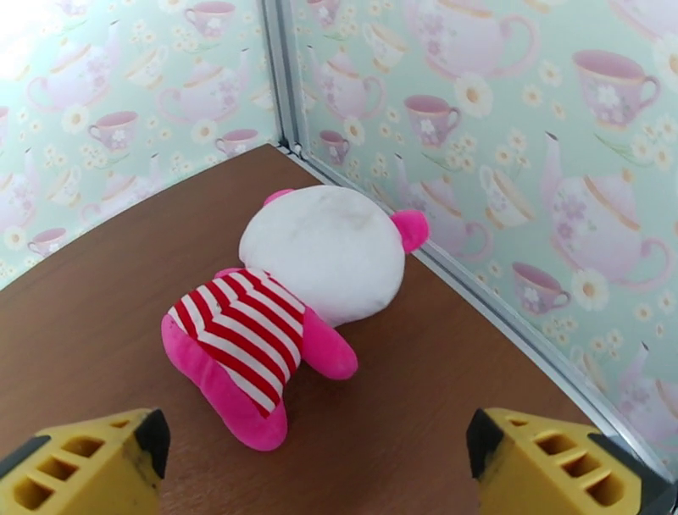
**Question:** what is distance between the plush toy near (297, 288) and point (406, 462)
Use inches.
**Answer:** 5.3 inches

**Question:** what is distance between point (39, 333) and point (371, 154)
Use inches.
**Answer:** 17.7 inches

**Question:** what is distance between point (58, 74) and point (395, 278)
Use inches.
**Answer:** 17.8 inches

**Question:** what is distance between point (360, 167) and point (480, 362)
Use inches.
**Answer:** 12.0 inches

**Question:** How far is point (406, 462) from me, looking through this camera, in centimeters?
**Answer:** 19.6 centimeters

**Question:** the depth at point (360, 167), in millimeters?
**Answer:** 460 millimeters

